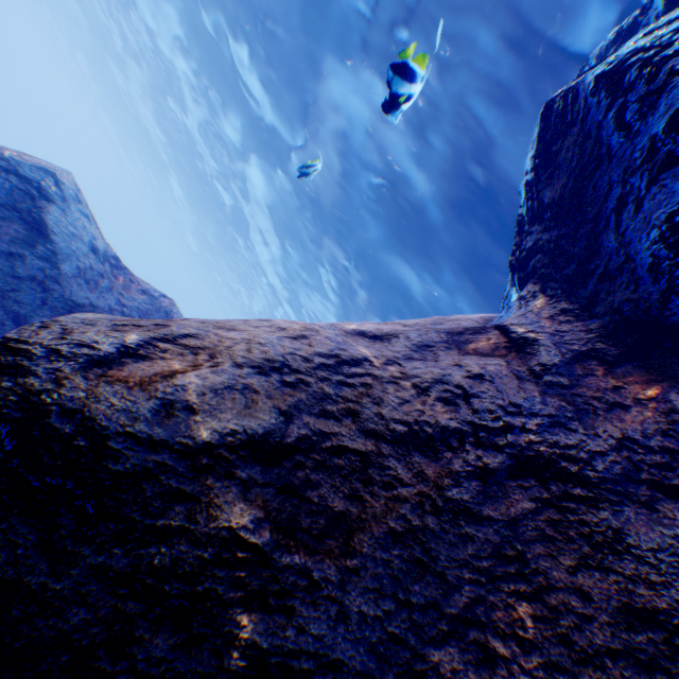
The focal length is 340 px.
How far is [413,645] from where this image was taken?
144 centimetres

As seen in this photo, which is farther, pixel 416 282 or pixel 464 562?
pixel 416 282

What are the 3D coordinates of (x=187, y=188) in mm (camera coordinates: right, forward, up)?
(-13705, 30562, 13610)

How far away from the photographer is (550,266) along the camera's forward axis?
2908mm

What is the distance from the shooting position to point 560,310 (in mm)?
2678

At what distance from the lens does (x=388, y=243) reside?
12.0 m

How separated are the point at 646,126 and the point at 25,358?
11.4ft

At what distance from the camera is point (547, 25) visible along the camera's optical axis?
557cm

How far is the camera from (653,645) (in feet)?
4.43

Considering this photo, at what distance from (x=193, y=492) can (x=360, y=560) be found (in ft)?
2.55

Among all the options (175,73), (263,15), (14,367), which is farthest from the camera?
(175,73)

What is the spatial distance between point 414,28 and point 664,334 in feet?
27.8

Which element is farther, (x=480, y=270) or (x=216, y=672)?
(x=480, y=270)

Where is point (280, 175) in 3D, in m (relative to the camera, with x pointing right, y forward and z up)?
(-2.69, 15.51, 7.49)

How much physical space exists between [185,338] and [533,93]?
7647mm

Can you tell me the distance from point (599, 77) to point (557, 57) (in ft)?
16.2

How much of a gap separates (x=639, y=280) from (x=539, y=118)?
1792mm

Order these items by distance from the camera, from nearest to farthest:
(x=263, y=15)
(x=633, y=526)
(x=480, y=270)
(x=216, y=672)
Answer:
(x=216, y=672) → (x=633, y=526) → (x=480, y=270) → (x=263, y=15)

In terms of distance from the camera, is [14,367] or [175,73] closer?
[14,367]

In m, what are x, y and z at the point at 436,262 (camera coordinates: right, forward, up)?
(3.03, 10.59, 2.40)

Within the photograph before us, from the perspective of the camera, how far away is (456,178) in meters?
8.43

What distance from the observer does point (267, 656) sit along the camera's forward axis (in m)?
1.27

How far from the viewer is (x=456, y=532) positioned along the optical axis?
1672 mm
